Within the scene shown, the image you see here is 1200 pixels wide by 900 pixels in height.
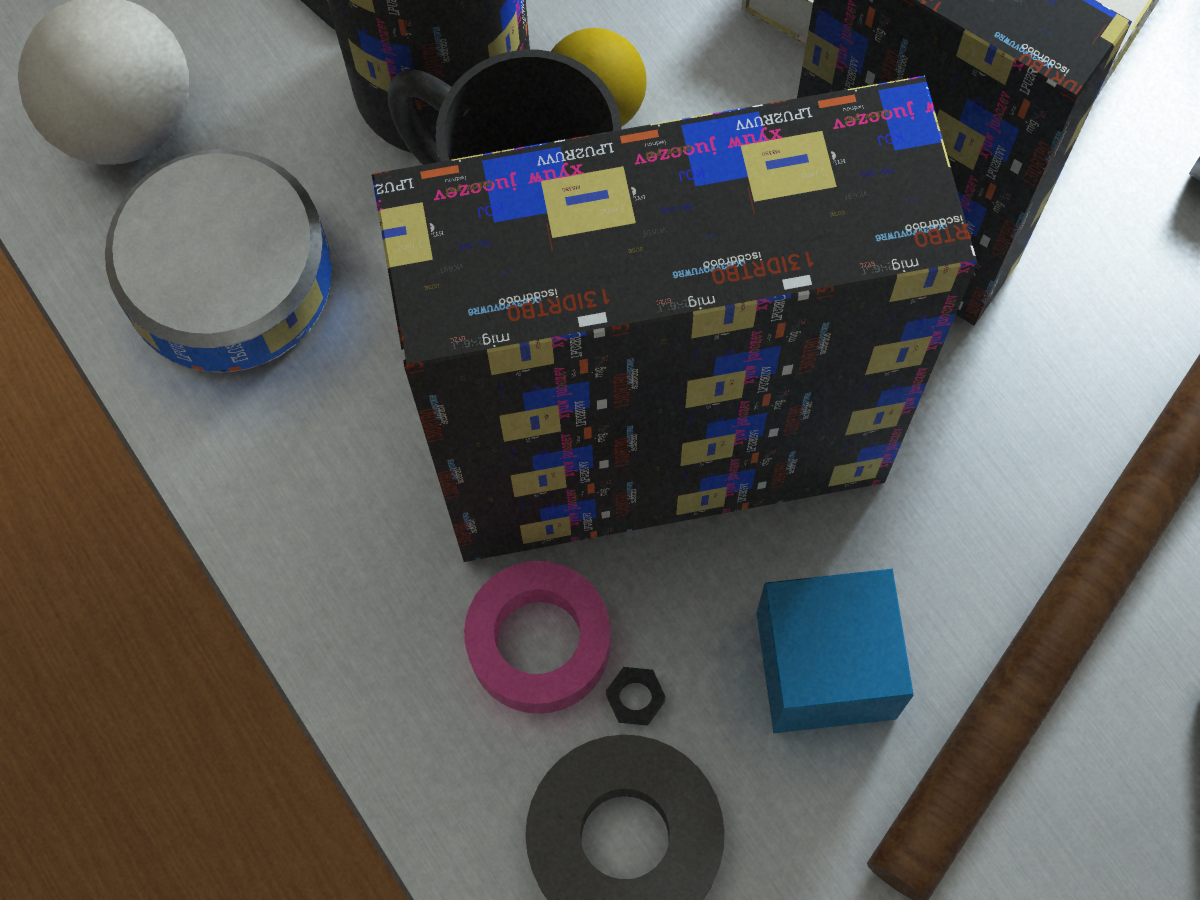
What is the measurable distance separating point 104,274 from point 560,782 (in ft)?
0.925

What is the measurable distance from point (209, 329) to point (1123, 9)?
38.7 cm

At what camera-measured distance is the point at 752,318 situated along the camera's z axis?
21.59 inches

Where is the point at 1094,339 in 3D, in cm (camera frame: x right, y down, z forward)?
(19.7, -4.4, 75.5)

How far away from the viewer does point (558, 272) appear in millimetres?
541

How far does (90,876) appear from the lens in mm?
1445

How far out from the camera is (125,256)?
73.4 centimetres

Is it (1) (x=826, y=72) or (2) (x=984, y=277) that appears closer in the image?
(1) (x=826, y=72)

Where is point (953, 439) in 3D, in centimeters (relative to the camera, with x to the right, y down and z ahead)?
(13.9, -0.4, 74.2)

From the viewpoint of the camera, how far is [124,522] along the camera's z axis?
1.536 metres

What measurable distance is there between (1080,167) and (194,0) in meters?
0.381

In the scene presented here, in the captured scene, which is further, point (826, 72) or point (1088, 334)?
point (1088, 334)

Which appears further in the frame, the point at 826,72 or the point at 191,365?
the point at 191,365

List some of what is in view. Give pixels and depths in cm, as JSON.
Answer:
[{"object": "can", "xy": [219, 260], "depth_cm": 73.3}]

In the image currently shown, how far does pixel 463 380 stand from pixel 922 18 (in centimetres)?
19.0

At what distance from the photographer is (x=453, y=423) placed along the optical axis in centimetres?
58.3

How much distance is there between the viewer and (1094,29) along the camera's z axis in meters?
0.591

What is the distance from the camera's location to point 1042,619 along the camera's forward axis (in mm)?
695
